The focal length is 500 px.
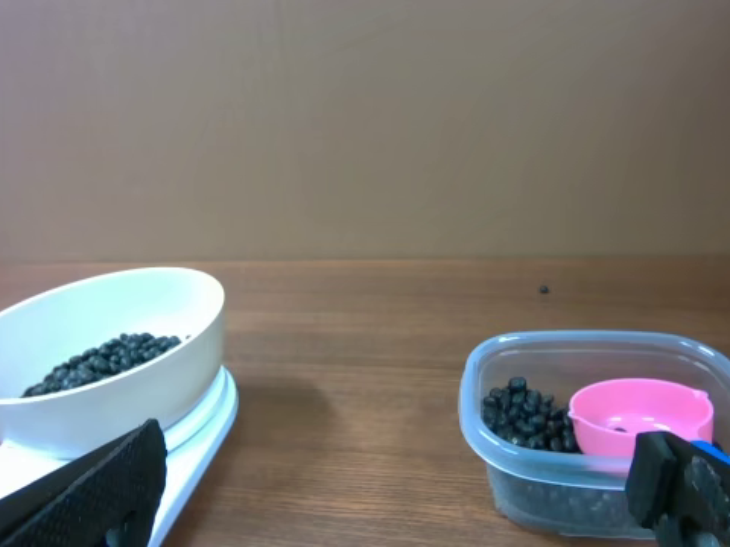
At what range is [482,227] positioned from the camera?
604mm

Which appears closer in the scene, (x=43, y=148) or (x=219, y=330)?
(x=219, y=330)

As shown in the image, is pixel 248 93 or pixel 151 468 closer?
pixel 151 468

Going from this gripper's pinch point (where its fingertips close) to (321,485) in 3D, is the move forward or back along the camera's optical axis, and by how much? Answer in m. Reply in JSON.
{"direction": "forward", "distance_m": 0.230}

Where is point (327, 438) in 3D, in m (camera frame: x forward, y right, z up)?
(0.363, -0.026, -0.120)

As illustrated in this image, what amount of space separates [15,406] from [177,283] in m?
0.156

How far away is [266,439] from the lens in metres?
0.369

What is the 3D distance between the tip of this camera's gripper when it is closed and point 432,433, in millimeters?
275

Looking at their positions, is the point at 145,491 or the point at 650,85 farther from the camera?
the point at 650,85

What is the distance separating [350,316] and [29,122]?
50.1cm

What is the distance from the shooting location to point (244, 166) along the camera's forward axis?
63.2 cm

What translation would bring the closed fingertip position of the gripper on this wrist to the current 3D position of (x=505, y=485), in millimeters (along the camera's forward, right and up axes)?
(167, 69, -80)

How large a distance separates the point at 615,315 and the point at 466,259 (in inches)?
7.93

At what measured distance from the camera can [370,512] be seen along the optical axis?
0.989ft

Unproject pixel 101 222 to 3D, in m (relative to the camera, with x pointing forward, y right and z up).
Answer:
(0.711, -0.363, 0.071)

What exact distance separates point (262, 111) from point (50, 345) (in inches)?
13.47

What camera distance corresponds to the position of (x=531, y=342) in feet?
1.048

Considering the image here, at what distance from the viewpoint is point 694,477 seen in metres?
0.074

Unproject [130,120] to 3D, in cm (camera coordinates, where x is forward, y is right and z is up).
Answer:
(63.7, -29.1, 19.1)

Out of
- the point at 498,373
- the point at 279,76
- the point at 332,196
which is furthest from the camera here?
the point at 332,196

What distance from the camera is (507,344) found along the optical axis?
12.58 inches

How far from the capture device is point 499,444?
24.1 centimetres

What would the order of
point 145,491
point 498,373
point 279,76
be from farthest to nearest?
1. point 279,76
2. point 498,373
3. point 145,491

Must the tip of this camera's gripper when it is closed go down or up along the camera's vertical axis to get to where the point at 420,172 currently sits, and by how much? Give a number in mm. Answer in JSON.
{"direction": "up", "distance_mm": 156}

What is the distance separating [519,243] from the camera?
1.977 ft

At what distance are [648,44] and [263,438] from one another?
0.525 meters

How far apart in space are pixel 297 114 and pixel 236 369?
12.15 inches
